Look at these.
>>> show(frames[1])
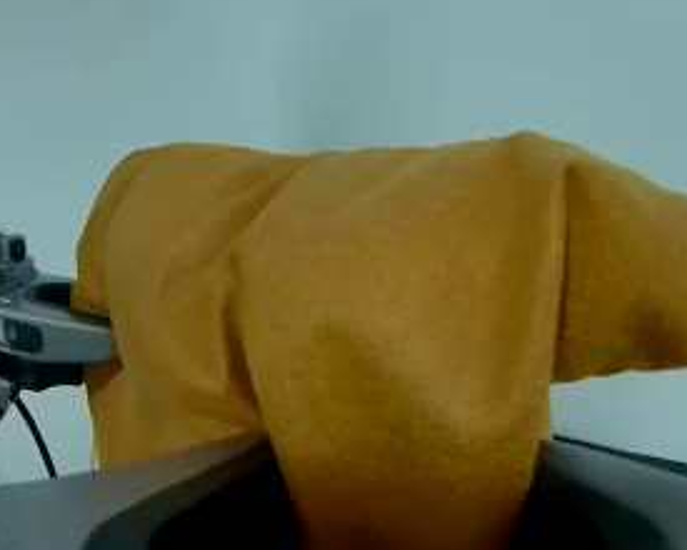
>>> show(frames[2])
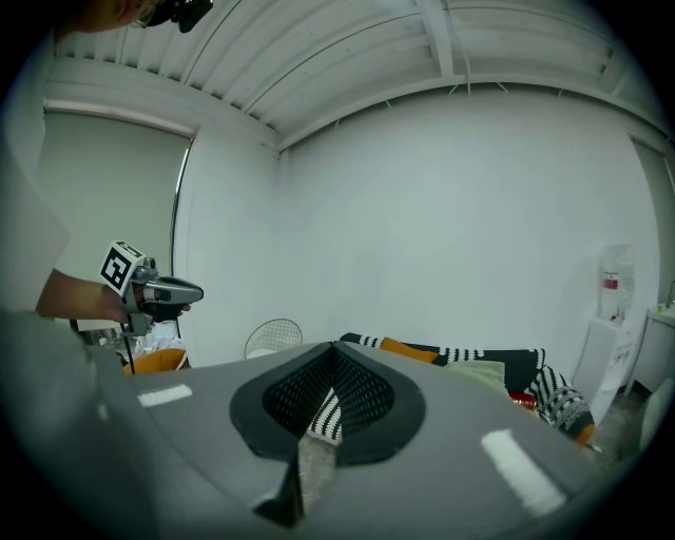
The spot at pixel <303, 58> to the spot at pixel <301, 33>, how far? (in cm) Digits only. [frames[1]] 5.6
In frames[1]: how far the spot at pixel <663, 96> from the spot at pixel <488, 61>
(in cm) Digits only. 26.3
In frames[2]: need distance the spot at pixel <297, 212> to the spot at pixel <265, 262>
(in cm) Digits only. 74.5
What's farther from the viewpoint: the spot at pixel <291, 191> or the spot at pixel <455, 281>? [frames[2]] spot at pixel <291, 191>
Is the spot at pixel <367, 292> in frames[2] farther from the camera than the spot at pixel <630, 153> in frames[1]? Yes.
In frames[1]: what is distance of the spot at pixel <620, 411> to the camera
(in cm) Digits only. 57.2
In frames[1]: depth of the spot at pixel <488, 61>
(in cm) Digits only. 50.7
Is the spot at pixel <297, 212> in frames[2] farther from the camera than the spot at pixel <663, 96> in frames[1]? Yes.
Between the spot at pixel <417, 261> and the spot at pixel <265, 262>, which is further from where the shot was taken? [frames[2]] spot at pixel <265, 262>
